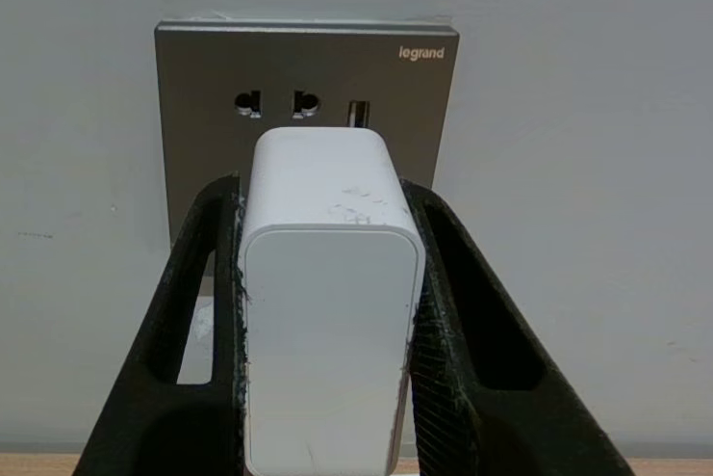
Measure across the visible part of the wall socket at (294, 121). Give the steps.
Actual size ~ 8.0 cm
Endpoints: (161, 130), (446, 112)
Size in the image = sqrt((446 - 161)**2 + (130 - 112)**2) = 286 px
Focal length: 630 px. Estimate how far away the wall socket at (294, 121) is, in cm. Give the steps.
Distance = focal length * actual size / size in the image = 630 * 8.0 / 286 = 17.6 cm
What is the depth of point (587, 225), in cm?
20.4
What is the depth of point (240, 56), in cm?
16.6
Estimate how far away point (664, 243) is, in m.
0.209
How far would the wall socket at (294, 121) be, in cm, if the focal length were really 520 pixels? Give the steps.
Distance = focal length * actual size / size in the image = 520 * 8.0 / 286 = 14.5 cm
